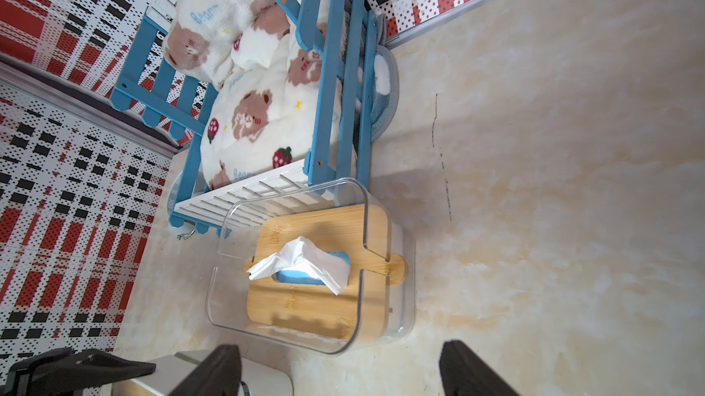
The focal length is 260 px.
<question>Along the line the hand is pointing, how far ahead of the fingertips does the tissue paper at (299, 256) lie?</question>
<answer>That'd be 12.1 centimeters.</answer>
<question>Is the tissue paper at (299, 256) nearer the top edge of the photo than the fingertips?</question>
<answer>Yes.</answer>
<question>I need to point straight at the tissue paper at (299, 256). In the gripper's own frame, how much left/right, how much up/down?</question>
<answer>The gripper should go 3.3 centimeters left and 4.1 centimeters down.</answer>
